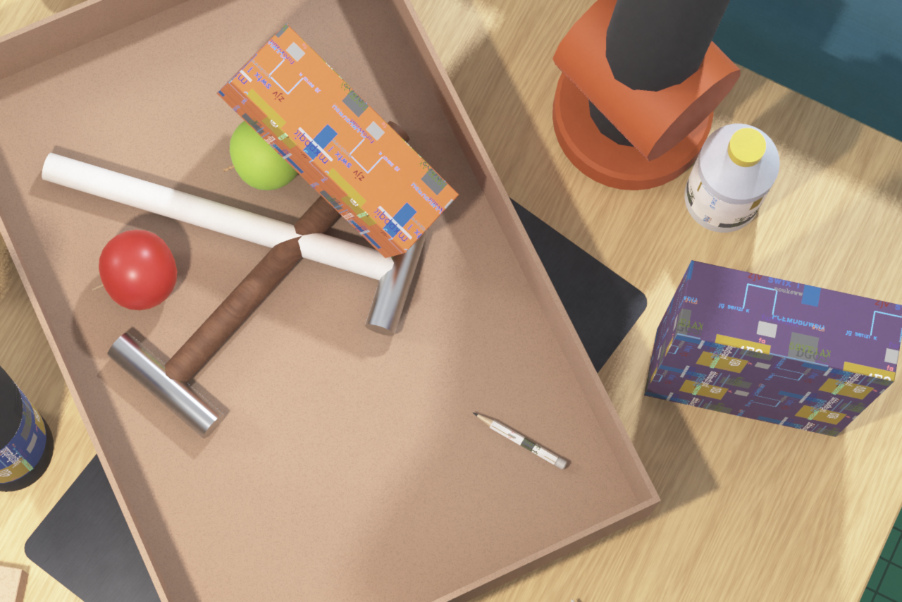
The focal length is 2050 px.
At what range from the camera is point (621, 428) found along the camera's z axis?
168.2 centimetres

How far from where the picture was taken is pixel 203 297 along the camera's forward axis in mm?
1776

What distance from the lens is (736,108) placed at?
6.030 ft

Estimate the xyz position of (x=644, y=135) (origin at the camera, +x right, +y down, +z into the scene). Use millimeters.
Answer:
(159, -136, 1680)

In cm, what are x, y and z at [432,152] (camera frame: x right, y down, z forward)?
(-1.7, -13.2, 181.6)

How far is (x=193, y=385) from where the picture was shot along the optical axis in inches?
69.12

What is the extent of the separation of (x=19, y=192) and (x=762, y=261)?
656mm

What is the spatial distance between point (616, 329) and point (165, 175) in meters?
0.419

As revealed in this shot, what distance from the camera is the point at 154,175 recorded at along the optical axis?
1.804 metres

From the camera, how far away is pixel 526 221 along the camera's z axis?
1.805 meters

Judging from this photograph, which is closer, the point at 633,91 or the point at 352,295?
the point at 633,91

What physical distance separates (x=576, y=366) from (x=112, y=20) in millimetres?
514

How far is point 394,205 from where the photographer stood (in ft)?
5.560

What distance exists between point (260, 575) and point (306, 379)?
0.172 m

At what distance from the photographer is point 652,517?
174.0 centimetres
